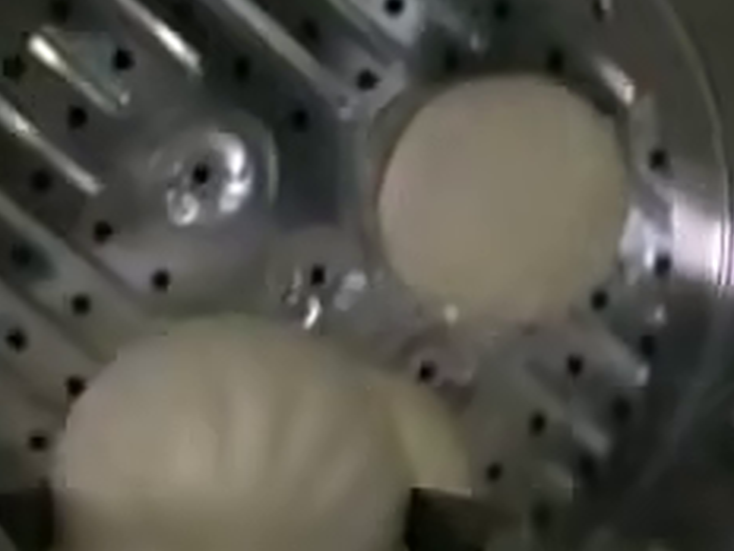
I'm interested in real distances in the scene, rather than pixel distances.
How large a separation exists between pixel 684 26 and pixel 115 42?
183 mm

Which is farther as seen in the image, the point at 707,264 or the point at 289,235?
the point at 707,264

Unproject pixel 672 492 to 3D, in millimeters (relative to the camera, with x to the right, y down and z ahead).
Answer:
(100, 73, 371)

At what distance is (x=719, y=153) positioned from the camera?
367mm

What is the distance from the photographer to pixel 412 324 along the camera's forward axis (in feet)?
1.175

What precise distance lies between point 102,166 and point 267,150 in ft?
0.175

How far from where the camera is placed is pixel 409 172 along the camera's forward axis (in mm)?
324

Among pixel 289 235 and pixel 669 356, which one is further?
pixel 669 356

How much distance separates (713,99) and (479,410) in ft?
0.418

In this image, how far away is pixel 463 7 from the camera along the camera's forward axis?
0.340 meters

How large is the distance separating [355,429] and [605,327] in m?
0.164

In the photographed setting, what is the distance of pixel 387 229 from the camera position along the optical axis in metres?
0.332

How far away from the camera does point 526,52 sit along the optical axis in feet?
1.143

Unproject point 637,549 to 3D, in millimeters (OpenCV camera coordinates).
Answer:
(88, 91, 368)

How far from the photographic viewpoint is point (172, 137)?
326 millimetres

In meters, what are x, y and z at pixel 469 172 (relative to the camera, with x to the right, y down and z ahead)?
(0.028, -0.030, 0.314)

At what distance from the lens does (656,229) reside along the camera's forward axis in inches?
14.61

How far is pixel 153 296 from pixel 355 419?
0.127 meters

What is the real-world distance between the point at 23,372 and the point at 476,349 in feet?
0.503

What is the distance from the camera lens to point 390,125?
0.342 meters

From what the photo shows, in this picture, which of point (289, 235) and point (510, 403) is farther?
point (510, 403)
